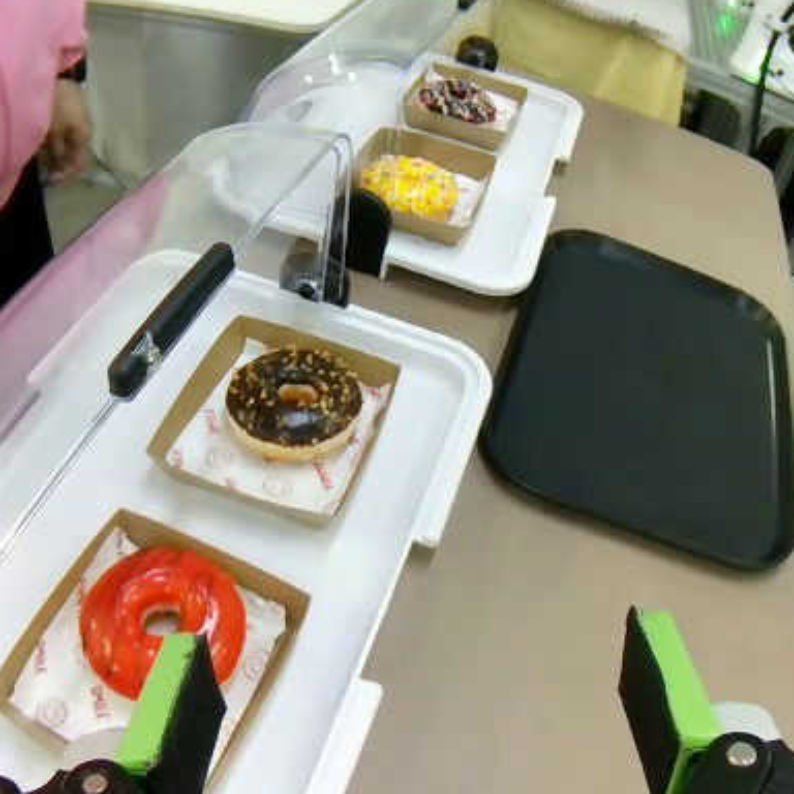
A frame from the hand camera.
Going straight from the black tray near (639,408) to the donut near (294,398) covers 287 millimeters.
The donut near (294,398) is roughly 92 millimeters across.
